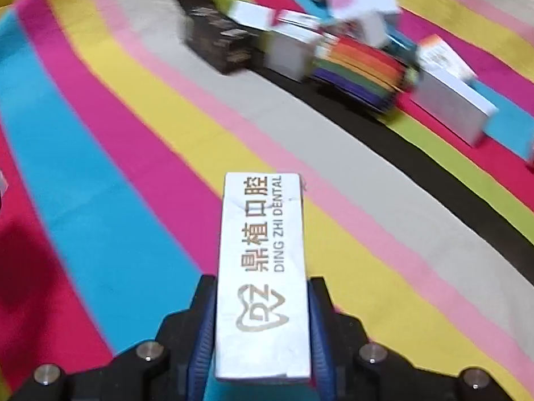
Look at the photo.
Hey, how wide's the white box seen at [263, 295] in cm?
2.9

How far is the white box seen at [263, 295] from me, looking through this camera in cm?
11.2

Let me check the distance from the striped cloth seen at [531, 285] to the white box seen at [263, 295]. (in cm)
22.3

